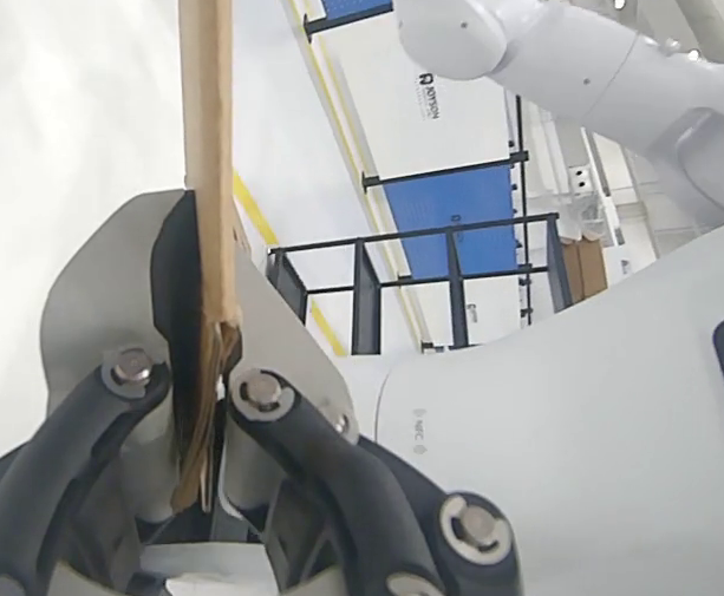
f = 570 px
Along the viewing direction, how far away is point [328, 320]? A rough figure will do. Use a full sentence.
The distance from the camera to point [328, 320] is 305 cm.
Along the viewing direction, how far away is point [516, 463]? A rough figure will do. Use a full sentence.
The distance from the camera to point [516, 463] is 47 cm.
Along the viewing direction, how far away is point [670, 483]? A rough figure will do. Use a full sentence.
The distance from the camera to point [670, 483] is 40 cm.
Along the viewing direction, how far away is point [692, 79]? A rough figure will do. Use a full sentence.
The distance from the camera to point [692, 79] is 52 cm.
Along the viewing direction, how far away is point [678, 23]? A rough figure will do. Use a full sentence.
The distance from the camera to point [678, 23] is 525 cm.
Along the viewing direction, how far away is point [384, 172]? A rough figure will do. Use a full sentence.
The distance from the camera to point [384, 172] is 407 cm.
